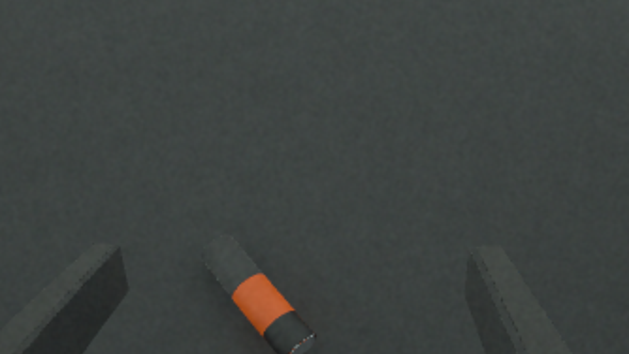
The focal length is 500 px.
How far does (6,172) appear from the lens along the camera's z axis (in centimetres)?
20.6

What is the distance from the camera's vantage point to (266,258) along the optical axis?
0.190 meters

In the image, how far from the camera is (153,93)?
246mm

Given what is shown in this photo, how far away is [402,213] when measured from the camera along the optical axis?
8.17 inches

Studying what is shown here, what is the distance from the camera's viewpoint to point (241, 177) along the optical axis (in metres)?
0.215

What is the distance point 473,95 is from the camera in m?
0.263

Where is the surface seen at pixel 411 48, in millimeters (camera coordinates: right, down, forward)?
(58, -77, 287)

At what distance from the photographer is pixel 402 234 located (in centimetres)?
20.1

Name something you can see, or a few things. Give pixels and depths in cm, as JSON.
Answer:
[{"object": "battery", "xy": [258, 298], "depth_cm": 16.3}]

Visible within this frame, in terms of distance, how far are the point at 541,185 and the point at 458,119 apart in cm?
5.5

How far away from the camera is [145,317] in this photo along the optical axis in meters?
0.170

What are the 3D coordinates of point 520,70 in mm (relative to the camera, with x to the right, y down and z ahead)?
(126, -65, 283)

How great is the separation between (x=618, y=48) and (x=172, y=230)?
0.332 meters
